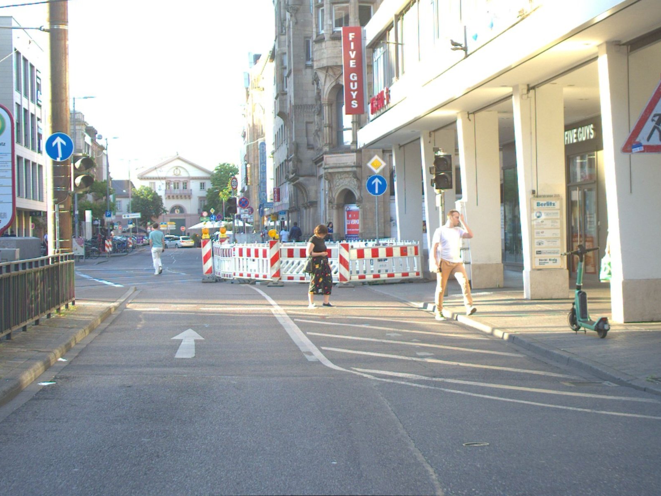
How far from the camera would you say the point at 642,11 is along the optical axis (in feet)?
58.5

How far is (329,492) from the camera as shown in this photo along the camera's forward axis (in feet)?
27.6

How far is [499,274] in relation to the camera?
33065 millimetres

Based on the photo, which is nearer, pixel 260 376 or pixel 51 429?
pixel 51 429

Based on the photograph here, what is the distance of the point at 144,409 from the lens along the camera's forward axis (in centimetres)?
1221

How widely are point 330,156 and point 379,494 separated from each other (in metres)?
67.3

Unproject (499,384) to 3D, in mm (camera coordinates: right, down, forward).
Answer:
(1761, 1408, 14760)

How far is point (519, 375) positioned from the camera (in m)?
15.8

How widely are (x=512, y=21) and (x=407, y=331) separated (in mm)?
5985

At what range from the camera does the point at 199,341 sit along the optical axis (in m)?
19.5

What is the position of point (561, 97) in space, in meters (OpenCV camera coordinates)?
(4.42, -2.86, 27.12)

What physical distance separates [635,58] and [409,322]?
5837 millimetres

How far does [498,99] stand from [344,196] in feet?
131

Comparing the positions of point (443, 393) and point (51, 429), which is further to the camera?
point (443, 393)

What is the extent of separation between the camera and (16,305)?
17.1m

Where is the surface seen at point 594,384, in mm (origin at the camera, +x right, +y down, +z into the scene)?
(2799, 1440, 15051)

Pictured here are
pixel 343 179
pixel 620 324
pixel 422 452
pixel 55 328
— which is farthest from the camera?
pixel 343 179

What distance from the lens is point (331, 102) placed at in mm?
75031

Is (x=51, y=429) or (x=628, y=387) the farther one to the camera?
(x=628, y=387)

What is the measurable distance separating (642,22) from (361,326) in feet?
22.3

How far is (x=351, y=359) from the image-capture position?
17.2 metres

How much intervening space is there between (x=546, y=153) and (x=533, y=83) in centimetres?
140

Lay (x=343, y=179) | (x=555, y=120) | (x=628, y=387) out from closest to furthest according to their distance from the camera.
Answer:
(x=628, y=387) → (x=555, y=120) → (x=343, y=179)
